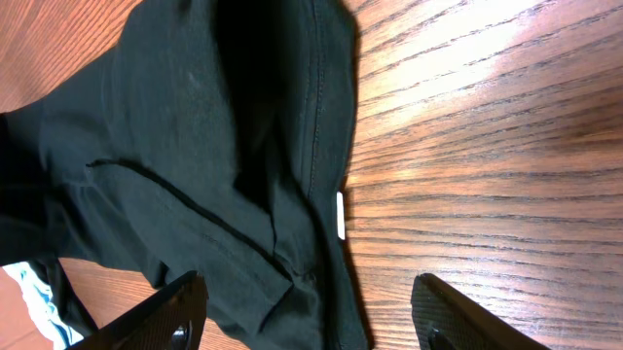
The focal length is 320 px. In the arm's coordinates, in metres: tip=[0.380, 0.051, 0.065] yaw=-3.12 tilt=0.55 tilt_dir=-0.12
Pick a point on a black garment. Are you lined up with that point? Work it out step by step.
Black garment: pixel (187, 140)
Spot straight below the gripper: (388, 200)
Gap right in the image ≈ -0.096 m
Gap up in the image ≈ 0.025 m
Image right, in the arm's axes = (cos(yaw), sin(yaw)) = (cos(-3.12), sin(-3.12)) = (-1.000, -0.022)
Image up, in the arm's axes = (-sin(yaw), cos(yaw)) = (0.022, -1.000)
Move = gap right * image right + gap up * image up = -0.096 * (-1.000, -0.022) + 0.025 * (0.022, -1.000) = (0.097, -0.023) m
Target = tip + move = (0.380, 0.051) + (0.097, -0.023) = (0.477, 0.028) m
Length of the move = sqrt(0.097^2 + (-0.023)^2) = 0.100 m
Lined up (within 0.02 m)? 0.100 >= 0.02, so no
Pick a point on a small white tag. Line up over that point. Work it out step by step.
Small white tag: pixel (341, 198)
Spot straight below the gripper: (388, 200)
Gap right in the image ≈ -0.025 m
Gap up in the image ≈ -0.004 m
Image right, in the arm's axes = (cos(yaw), sin(yaw)) = (cos(-3.12), sin(-3.12)) = (-1.000, -0.022)
Image up, in the arm's axes = (-sin(yaw), cos(yaw)) = (0.022, -1.000)
Move = gap right * image right + gap up * image up = -0.025 * (-1.000, -0.022) + (-0.004) * (0.022, -1.000) = (0.025, 0.005) m
Target = tip + move = (0.380, 0.051) + (0.025, 0.005) = (0.405, 0.056) m
Length of the move = sqrt(0.025^2 + 0.005^2) = 0.025 m
Lined up before moving (within 0.02 m)? 0.025 >= 0.02, so no
